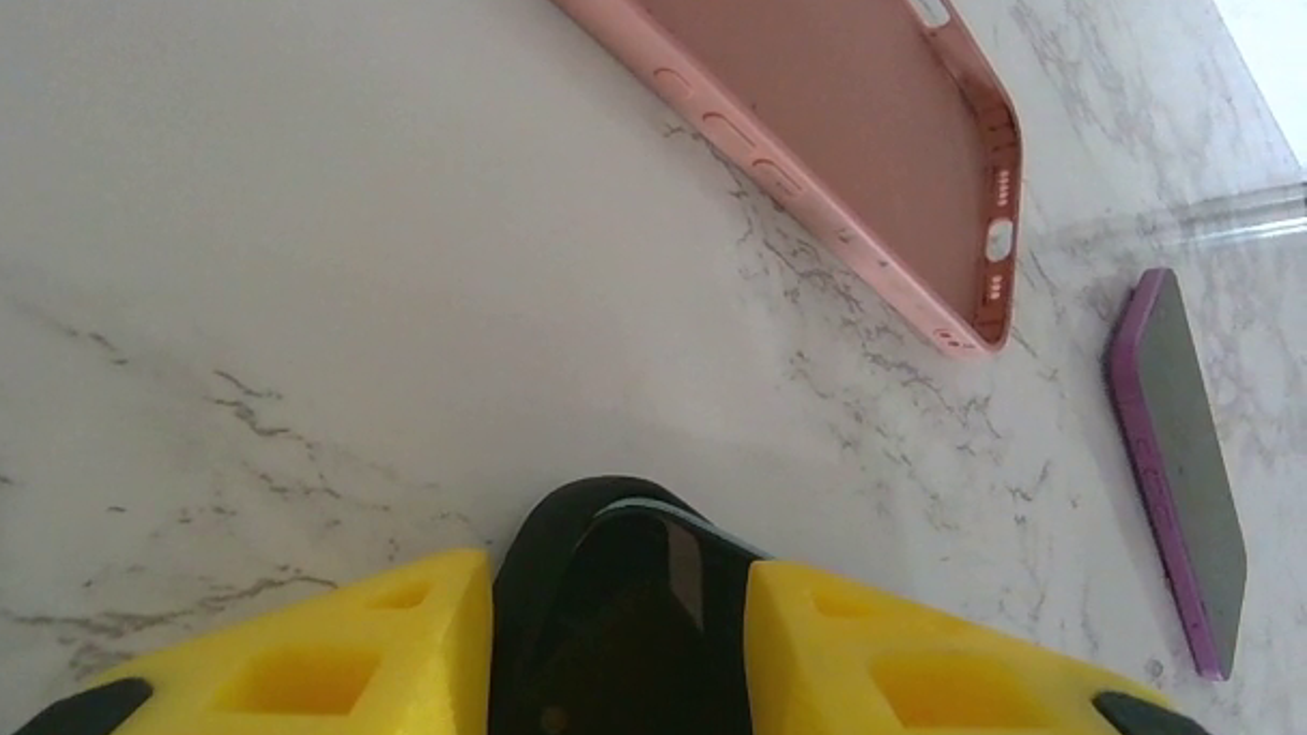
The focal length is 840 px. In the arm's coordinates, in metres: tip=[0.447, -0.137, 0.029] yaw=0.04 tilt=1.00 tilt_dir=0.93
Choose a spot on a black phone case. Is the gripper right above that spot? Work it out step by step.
Black phone case: at (544, 583)
Where the gripper would land: (545, 594)
Gap right in the picture ≈ 0.000 m
Gap up in the picture ≈ 0.001 m
Picture right, in the arm's axes = (cos(yaw), sin(yaw)) = (cos(0.04), sin(0.04)) = (0.999, 0.040)
Picture up, in the arm's axes = (-sin(yaw), cos(yaw)) = (-0.040, 0.999)
Move = gap right × picture right + gap up × picture up = 0.000 × (0.999, 0.040) + 0.001 × (-0.040, 0.999) = (0.000, 0.001) m
Target = tip + move = (0.447, -0.137) + (0.000, 0.001) = (0.447, -0.136) m
Length of the move = √(0.000² + 0.001²) = 0.001 m
Lined up (within 0.02 m)? 0.001 < 0.02, so yes
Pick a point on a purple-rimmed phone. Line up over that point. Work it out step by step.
Purple-rimmed phone: at (1189, 476)
Where the gripper would land: (545, 594)
Gap right in the picture ≈ 0.284 m
Gap up in the picture ≈ 0.024 m
Picture right, in the arm's axes = (cos(yaw), sin(yaw)) = (cos(0.04), sin(0.04)) = (0.999, 0.040)
Picture up, in the arm's axes = (-sin(yaw), cos(yaw)) = (-0.040, 0.999)
Move = gap right × picture right + gap up × picture up = 0.284 × (0.999, 0.040) + 0.024 × (-0.040, 0.999) = (0.283, 0.035) m
Target = tip + move = (0.447, -0.137) + (0.283, 0.035) = (0.730, -0.102) m
Length of the move = √(0.283² + 0.035²) = 0.285 m
Lined up before the move (within 0.02 m)? 0.285 ≥ 0.02, so no
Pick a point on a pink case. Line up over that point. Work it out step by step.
Pink case: at (792, 46)
Where the gripper would land: (545, 594)
Gap right in the picture ≈ 0.057 m
Gap up in the picture ≈ 0.098 m
Picture right, in the arm's axes = (cos(yaw), sin(yaw)) = (cos(0.04), sin(0.04)) = (0.999, 0.040)
Picture up, in the arm's axes = (-sin(yaw), cos(yaw)) = (-0.040, 0.999)
Move = gap right × picture right + gap up × picture up = 0.057 × (0.999, 0.040) + 0.098 × (-0.040, 0.999) = (0.053, 0.100) m
Target = tip + move = (0.447, -0.137) + (0.053, 0.100) = (0.500, -0.037) m
Length of the move = √(0.053² + 0.100²) = 0.113 m
Lined up before the move (within 0.02 m)? 0.113 ≥ 0.02, so no
